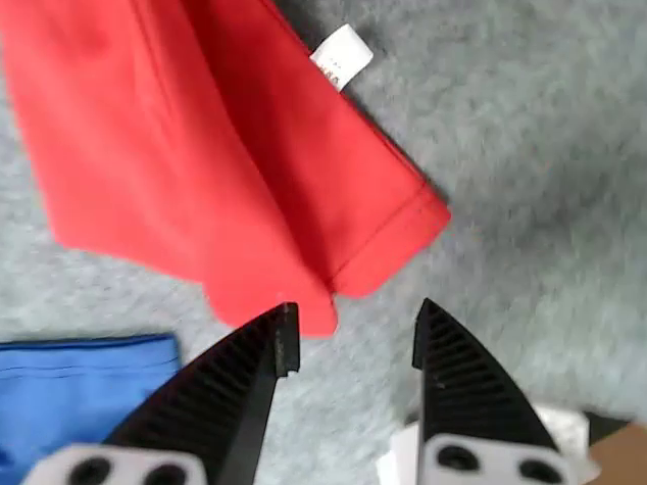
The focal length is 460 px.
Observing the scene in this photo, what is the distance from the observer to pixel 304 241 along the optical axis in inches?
7.63

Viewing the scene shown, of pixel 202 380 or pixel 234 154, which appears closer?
pixel 202 380

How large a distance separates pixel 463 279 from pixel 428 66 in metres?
0.089

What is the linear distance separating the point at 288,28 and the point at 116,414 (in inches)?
7.76

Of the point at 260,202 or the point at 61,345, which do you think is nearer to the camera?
the point at 260,202

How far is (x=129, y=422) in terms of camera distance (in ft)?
0.281

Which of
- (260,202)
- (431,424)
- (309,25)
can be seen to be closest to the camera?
(431,424)

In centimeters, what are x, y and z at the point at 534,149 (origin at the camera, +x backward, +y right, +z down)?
(-17.9, 8.0, -3.5)

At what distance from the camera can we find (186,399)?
0.092 meters

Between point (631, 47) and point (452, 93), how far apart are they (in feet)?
0.205

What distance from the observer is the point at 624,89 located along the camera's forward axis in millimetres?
169

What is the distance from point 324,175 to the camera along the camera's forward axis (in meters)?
0.182

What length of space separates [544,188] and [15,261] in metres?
0.222

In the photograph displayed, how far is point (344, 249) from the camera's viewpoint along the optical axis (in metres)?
0.195

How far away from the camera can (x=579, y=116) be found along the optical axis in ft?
0.569

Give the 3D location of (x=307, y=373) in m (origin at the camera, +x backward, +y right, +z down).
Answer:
(-0.223, -0.008, 0.063)

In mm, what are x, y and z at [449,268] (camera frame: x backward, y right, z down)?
(-200, 54, 11)

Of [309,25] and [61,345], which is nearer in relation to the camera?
[309,25]

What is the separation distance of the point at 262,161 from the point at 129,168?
5.3 cm

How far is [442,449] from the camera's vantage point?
75 millimetres

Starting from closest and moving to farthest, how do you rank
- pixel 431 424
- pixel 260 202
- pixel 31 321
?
1. pixel 431 424
2. pixel 260 202
3. pixel 31 321

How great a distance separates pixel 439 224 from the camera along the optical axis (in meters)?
0.189

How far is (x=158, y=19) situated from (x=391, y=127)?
89 millimetres
